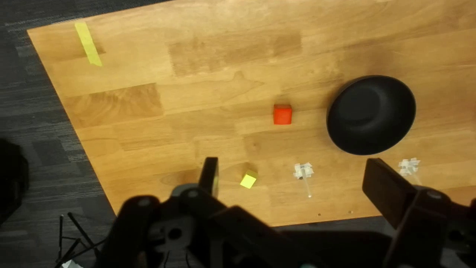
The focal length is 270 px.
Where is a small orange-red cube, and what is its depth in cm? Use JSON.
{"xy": [282, 115], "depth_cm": 58.3}
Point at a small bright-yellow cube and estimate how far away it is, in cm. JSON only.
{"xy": [248, 179], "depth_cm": 66.7}
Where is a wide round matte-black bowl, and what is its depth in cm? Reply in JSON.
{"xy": [372, 115], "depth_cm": 60.4}
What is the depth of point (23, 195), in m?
1.685
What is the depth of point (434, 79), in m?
0.565
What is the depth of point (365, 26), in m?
0.529
